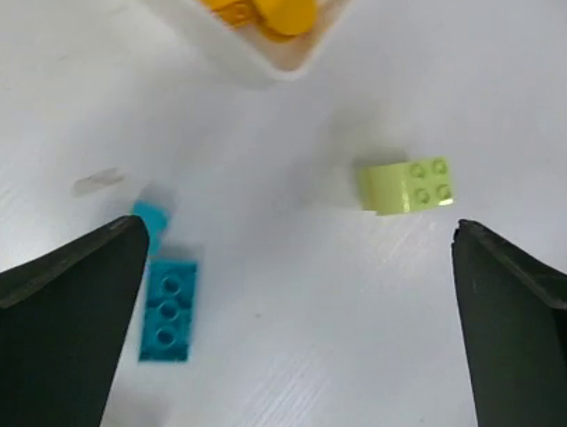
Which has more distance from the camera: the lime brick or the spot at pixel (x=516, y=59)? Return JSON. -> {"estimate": "spot at pixel (x=516, y=59)"}
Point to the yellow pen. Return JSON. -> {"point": null}
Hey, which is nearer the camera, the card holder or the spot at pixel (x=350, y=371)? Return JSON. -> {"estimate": null}
